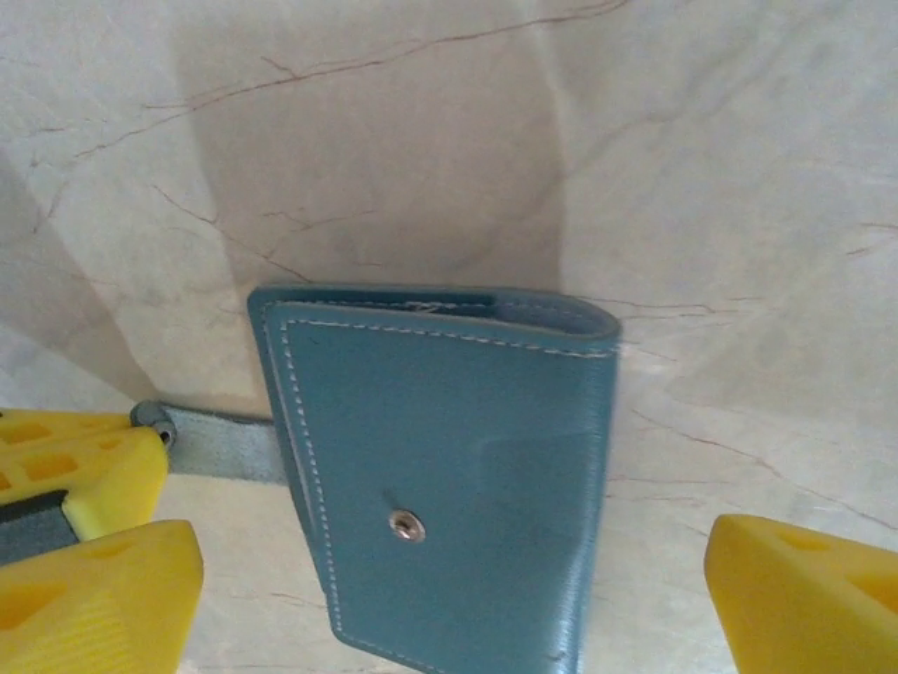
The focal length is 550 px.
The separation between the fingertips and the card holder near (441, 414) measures 2.5 cm.
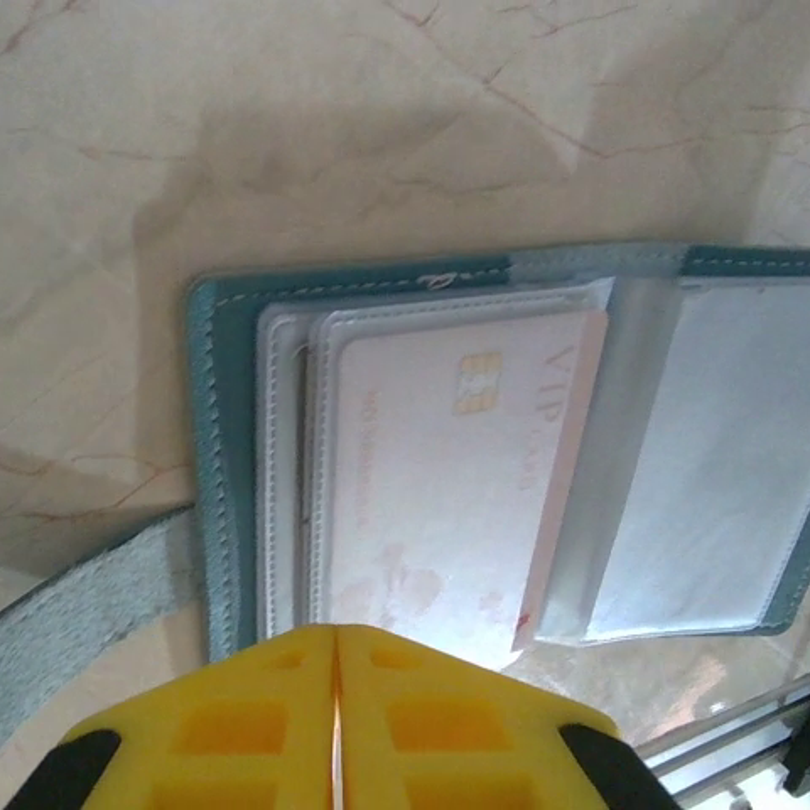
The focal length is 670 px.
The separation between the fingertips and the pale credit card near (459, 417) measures 4.7 cm.
